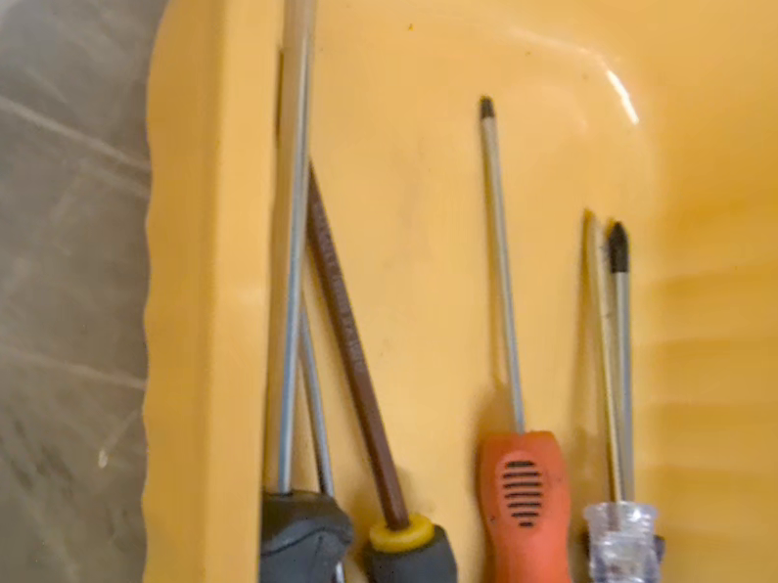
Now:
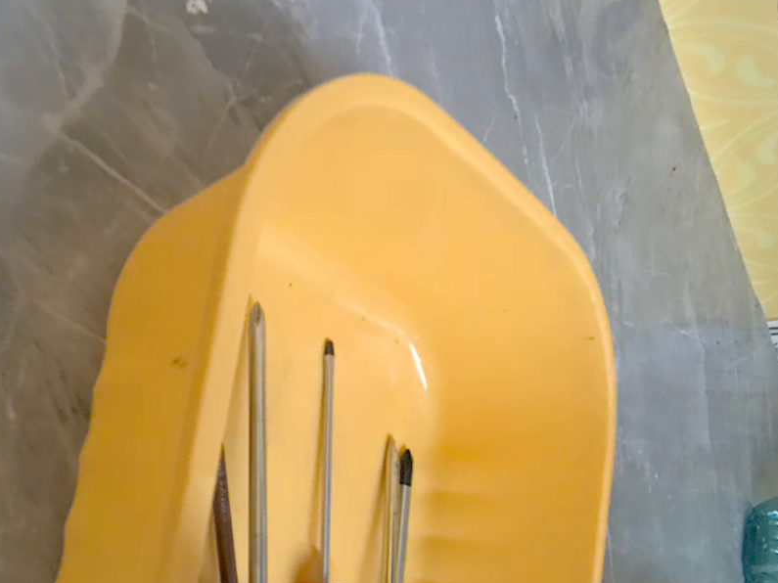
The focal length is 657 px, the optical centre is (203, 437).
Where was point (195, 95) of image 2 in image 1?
out of view
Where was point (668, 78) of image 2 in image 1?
out of view
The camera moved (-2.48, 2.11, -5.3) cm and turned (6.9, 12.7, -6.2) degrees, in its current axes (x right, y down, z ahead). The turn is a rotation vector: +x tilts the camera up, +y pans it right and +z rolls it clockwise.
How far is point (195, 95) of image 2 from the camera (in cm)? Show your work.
Same point in image 1: out of view, so can't triangulate
Depth ≈ 18.5 cm
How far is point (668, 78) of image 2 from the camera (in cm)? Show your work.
Same point in image 1: out of view, so can't triangulate
Depth ≈ 42.1 cm
